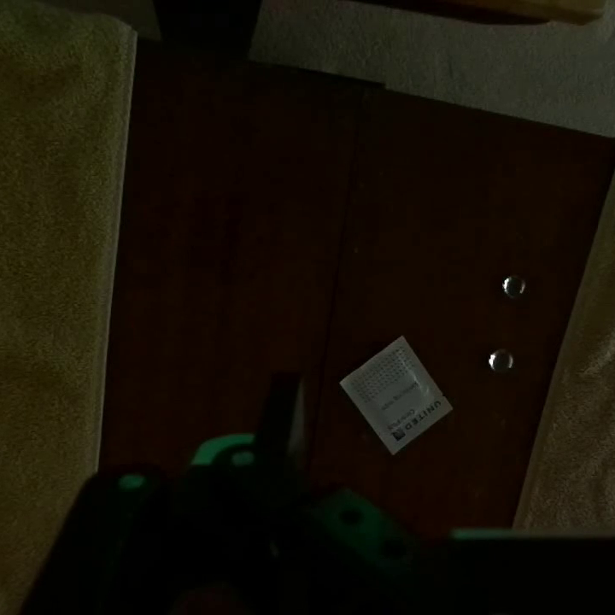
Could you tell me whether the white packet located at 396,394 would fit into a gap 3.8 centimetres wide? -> No.
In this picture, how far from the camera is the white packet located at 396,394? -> Approx. 0.514 metres.
